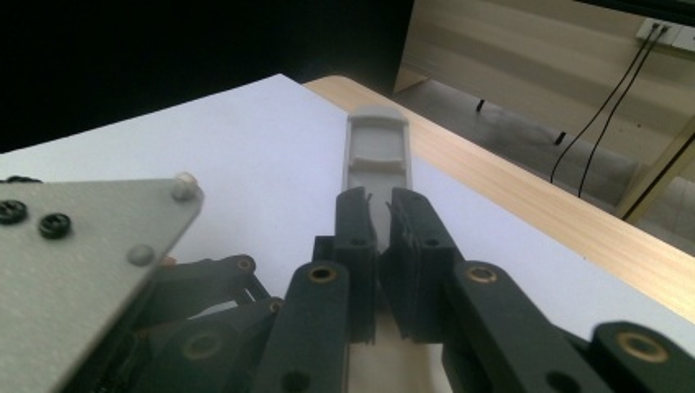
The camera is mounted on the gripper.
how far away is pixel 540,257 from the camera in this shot 26 cm
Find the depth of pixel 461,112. 184 cm
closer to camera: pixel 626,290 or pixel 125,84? pixel 626,290
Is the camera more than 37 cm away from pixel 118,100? yes
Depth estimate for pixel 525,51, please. 119 cm
